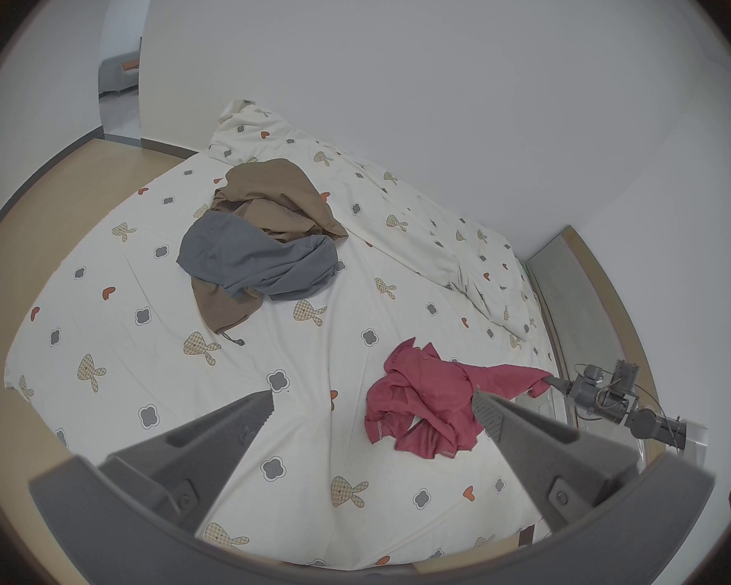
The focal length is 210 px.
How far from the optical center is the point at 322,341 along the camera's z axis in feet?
1.59

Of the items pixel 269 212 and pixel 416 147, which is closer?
pixel 269 212

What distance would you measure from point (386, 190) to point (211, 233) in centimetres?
73.6

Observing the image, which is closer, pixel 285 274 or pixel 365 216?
pixel 285 274

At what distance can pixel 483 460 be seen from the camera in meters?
0.45

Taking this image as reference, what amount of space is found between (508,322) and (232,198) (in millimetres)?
1015

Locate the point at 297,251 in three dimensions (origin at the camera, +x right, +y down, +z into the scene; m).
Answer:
(-0.154, -0.092, 0.467)

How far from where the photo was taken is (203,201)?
559 mm

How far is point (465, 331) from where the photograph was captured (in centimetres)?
69.6

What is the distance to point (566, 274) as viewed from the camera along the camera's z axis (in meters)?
0.96

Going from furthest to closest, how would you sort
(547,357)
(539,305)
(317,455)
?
(539,305) > (547,357) > (317,455)

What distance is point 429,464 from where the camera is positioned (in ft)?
1.34

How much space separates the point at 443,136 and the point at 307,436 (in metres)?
1.21

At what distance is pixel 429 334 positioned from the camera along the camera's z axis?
0.63 m

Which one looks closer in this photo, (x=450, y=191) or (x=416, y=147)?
(x=416, y=147)

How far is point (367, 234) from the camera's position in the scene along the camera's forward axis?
2.492 ft

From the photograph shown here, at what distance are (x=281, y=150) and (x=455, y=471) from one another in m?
1.21

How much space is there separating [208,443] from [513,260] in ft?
4.27

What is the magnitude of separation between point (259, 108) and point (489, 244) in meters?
1.39

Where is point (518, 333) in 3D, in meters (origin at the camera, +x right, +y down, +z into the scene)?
(0.641, 0.176, 0.773)

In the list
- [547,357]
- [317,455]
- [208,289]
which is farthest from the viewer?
[547,357]

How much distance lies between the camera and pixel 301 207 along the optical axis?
49.5 centimetres

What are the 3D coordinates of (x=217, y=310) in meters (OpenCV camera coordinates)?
(-0.324, 0.041, 0.416)
